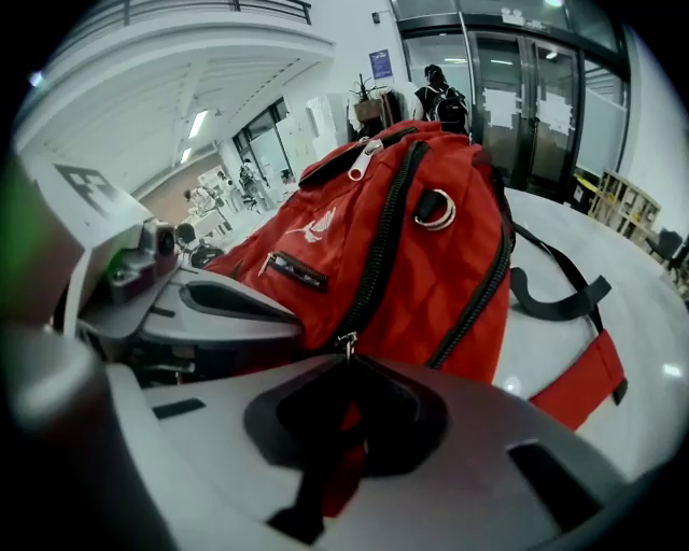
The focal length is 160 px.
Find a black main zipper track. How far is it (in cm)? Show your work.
Position in the image: (385, 240)
Edge pixels: (373, 237), (398, 246)
Size in the image = √((398 - 373)² + (246 - 237)²) = 27 px
Physical size ≈ 1.9 cm
Depth = focal length · physical size / size in the image = 160 · 1.9 / 27 = 11.3 cm
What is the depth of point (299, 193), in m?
0.271
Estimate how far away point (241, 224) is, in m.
3.638
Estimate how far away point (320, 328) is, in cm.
13.1
